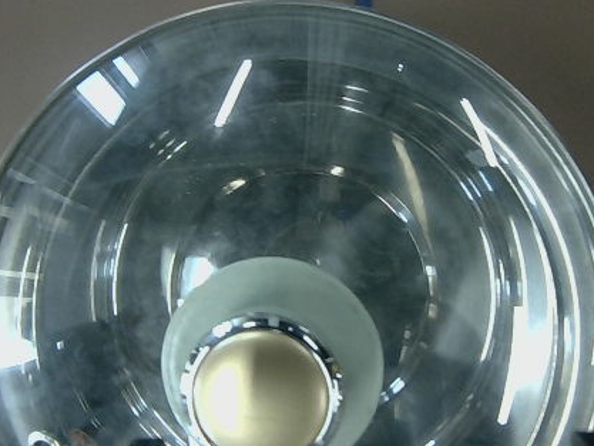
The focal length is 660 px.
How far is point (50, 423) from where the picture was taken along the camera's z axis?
0.266m

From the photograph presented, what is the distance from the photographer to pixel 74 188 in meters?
0.270

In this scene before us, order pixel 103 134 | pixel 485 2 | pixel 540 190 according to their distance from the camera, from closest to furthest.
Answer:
pixel 540 190
pixel 103 134
pixel 485 2

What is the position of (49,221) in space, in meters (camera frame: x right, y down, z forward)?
(-0.099, -0.001, 0.266)

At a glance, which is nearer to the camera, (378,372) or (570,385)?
(378,372)

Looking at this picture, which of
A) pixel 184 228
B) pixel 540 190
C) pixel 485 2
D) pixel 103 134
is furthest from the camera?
pixel 485 2

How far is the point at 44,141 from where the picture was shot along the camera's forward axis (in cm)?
25.3

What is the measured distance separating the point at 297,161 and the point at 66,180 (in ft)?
0.339

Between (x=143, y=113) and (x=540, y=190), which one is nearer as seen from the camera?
(x=540, y=190)

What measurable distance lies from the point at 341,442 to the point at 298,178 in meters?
0.153

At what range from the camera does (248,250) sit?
0.326m

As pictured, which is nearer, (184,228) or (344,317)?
(344,317)

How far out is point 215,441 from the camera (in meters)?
0.182

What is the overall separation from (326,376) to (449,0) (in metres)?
0.252

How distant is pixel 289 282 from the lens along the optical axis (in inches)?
7.82

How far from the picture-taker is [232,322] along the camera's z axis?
0.182 metres

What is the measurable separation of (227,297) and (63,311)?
0.366 ft

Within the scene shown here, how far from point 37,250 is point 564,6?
0.956 ft

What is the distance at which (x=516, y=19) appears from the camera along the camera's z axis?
352 millimetres

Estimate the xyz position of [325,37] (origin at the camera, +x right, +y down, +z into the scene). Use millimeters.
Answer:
(11, -73, 256)

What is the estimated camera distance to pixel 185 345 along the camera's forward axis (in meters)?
0.200

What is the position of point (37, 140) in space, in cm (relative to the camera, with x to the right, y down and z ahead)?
(-9.8, -3.1, 25.1)

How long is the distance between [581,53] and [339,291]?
0.233 metres
